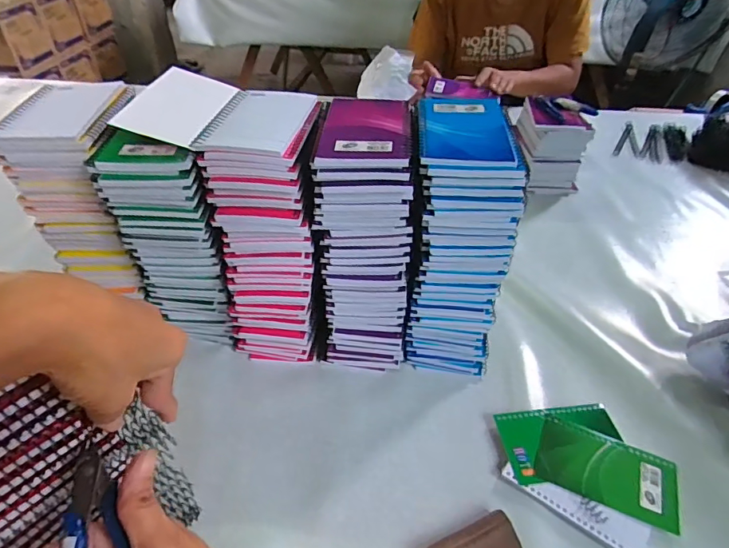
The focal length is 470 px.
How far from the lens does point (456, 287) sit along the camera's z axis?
51.2 centimetres

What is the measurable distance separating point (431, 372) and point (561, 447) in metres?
0.164

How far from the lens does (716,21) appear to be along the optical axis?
1.725m

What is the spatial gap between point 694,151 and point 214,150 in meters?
0.985

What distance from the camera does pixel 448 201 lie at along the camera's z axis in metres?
0.426

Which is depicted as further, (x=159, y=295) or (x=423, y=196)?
(x=159, y=295)

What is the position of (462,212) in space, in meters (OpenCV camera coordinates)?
(0.090, -0.057, 0.435)

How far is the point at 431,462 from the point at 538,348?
21.1 centimetres

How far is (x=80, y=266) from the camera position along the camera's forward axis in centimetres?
54.2

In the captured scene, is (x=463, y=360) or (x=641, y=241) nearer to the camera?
(x=463, y=360)

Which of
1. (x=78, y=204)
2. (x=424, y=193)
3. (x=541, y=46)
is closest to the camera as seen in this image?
(x=424, y=193)

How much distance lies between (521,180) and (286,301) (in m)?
0.278

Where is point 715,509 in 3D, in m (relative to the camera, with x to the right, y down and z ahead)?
(0.333, 0.223, 0.446)

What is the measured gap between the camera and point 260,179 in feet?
1.421

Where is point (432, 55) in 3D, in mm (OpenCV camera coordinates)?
(183, -586, 1264)

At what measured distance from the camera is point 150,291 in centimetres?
55.1

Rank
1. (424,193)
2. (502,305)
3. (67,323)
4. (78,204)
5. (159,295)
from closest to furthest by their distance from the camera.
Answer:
(67,323) < (424,193) < (78,204) < (159,295) < (502,305)

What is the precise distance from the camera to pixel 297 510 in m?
0.453

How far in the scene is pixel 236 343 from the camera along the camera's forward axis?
599 millimetres

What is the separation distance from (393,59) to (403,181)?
61.7cm

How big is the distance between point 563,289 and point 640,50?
1.596 meters

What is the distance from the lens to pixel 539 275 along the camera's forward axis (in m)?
0.727

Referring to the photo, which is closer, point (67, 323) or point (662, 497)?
point (67, 323)
